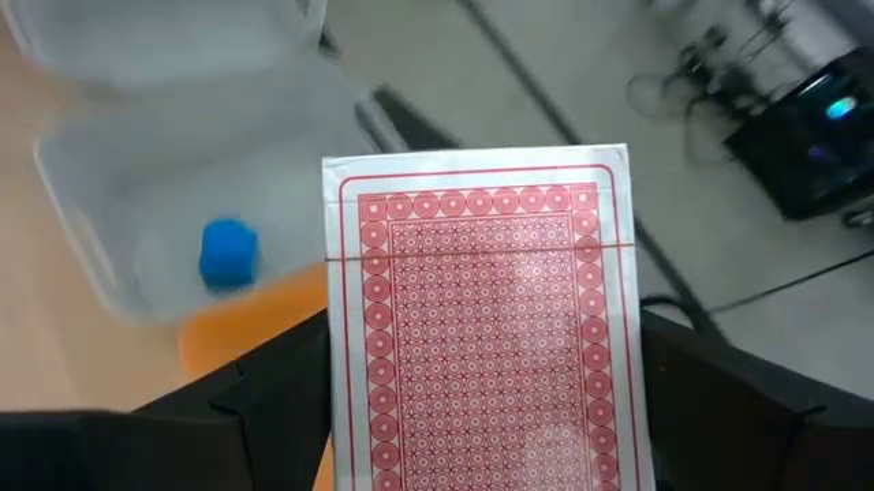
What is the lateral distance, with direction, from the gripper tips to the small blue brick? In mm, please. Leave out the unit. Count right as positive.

-140

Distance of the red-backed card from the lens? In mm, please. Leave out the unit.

90

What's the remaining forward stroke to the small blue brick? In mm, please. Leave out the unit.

158

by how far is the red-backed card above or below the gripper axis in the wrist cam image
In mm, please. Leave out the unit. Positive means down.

-15

